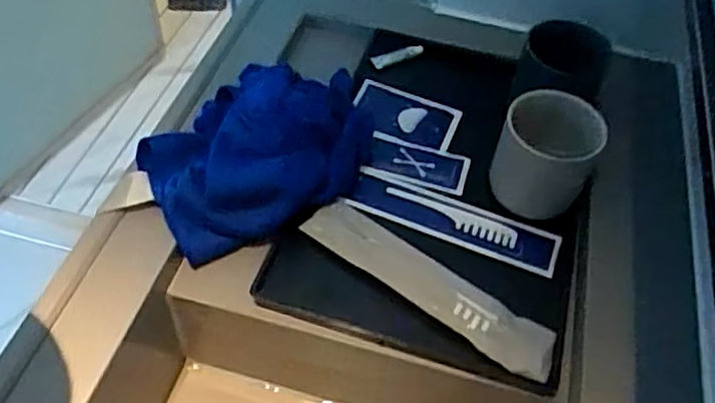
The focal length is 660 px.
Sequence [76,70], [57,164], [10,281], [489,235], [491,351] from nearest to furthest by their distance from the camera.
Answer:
[491,351]
[489,235]
[10,281]
[57,164]
[76,70]

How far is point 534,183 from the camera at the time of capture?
22.79 inches

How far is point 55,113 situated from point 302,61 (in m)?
1.237

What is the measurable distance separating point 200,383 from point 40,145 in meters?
1.377

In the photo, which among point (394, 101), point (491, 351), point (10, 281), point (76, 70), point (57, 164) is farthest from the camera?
point (76, 70)

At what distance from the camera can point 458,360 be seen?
0.497 meters

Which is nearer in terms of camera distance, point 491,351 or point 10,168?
point 491,351

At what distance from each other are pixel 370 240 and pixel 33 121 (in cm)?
146.7

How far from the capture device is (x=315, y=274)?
534 mm

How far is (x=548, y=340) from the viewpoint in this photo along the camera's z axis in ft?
1.623

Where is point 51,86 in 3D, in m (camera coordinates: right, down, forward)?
(-0.781, -0.293, 1.690)

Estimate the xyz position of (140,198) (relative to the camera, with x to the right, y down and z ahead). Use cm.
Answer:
(-17.2, -0.2, 52.6)

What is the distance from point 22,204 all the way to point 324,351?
3.820 ft

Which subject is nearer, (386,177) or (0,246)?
(386,177)

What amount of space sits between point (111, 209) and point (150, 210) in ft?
0.105

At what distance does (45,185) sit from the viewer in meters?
1.484

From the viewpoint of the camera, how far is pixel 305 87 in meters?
0.574

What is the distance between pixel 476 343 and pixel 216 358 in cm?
23.8

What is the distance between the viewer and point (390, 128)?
2.046 feet

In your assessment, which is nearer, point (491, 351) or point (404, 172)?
point (491, 351)

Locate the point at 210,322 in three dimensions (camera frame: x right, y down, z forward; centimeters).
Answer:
(-12.1, 9.9, 54.4)

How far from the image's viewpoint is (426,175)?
1.978ft

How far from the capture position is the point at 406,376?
1.722ft
